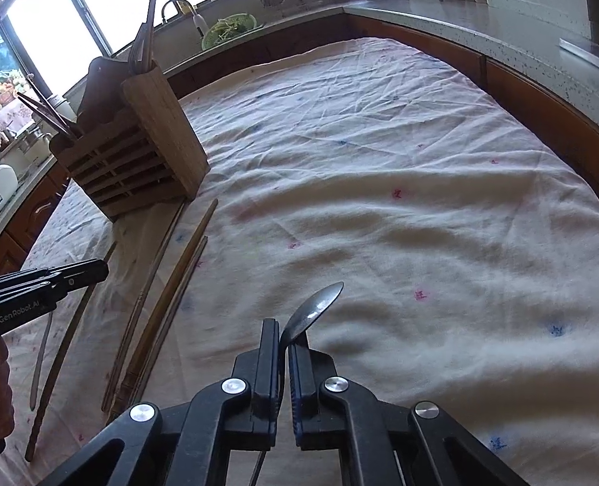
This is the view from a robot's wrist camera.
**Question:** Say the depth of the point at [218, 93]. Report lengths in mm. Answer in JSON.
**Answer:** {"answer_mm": 500}

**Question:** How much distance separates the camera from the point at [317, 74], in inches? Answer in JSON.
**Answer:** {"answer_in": 16.7}

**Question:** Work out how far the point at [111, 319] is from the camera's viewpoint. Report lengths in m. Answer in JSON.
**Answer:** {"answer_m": 0.207}

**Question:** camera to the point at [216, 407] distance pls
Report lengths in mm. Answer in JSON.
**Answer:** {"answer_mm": 67}

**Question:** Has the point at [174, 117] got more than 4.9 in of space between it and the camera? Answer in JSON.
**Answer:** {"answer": true}

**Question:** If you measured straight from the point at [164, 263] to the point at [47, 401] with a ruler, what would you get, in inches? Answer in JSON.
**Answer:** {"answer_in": 7.1}

